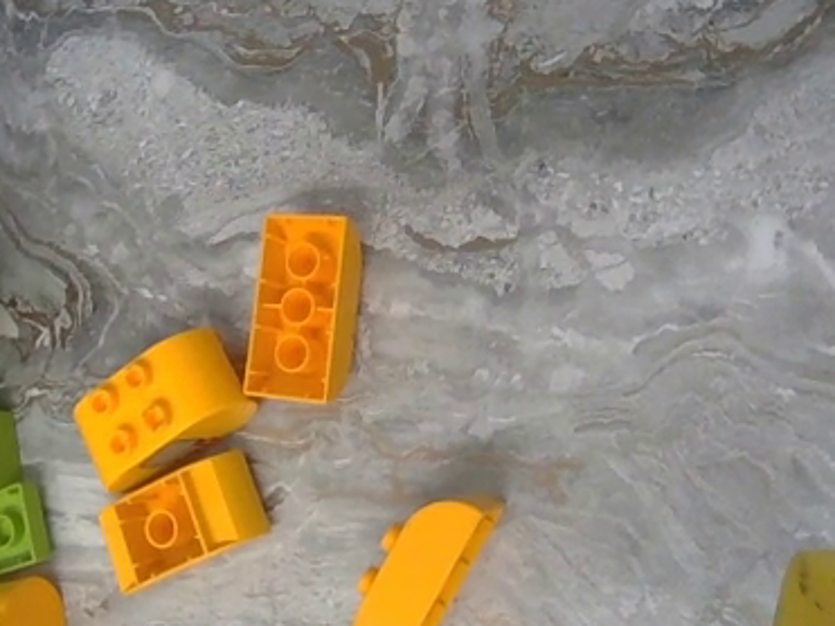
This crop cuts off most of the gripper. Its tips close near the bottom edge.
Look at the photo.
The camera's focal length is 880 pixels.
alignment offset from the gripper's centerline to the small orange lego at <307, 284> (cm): 1.1 left / 6.5 down
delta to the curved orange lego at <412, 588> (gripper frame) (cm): 2.2 right / 12.7 down / 12.7 forward
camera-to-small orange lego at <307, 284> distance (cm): 30.9
